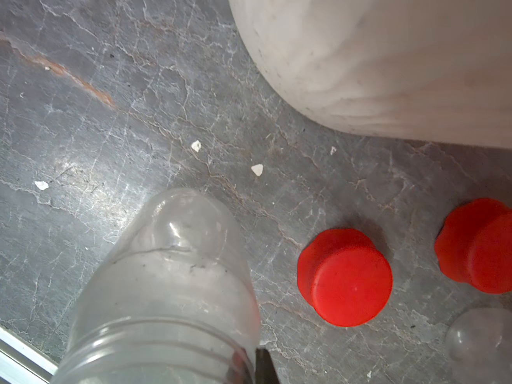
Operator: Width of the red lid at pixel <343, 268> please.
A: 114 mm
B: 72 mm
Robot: B
